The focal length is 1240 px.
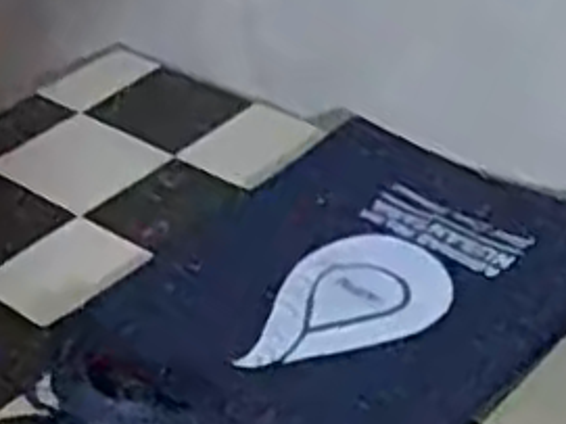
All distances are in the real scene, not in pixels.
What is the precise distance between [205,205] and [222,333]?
7.60 inches

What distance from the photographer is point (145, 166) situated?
4.217ft

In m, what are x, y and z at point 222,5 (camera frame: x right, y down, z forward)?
(-0.075, -0.256, 1.541)

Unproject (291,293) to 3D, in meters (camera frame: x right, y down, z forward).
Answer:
(0.007, 0.068, 1.036)

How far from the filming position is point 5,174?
1250mm

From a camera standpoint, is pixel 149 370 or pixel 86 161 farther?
pixel 86 161

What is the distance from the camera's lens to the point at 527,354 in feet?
3.274

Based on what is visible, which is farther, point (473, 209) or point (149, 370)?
point (473, 209)

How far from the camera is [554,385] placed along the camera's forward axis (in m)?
0.966

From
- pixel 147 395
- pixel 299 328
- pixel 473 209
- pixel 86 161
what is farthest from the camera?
pixel 86 161

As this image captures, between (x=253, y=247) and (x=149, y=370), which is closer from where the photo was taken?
(x=149, y=370)

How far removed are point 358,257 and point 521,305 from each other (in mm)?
139

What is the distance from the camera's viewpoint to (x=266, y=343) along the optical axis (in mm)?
988

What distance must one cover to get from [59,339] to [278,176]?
287mm

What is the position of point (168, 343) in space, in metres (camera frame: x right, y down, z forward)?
(-0.091, 0.105, 0.982)

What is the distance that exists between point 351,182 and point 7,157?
357 mm

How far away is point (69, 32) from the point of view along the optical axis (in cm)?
156.9

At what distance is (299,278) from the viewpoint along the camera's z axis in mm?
1046

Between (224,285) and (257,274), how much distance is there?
30mm

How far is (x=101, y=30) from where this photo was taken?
157.2cm

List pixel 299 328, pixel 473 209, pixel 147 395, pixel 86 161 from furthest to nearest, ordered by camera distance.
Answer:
pixel 86 161 > pixel 473 209 > pixel 299 328 > pixel 147 395

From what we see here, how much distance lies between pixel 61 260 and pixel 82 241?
0.100 feet

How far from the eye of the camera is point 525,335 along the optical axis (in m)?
1.008
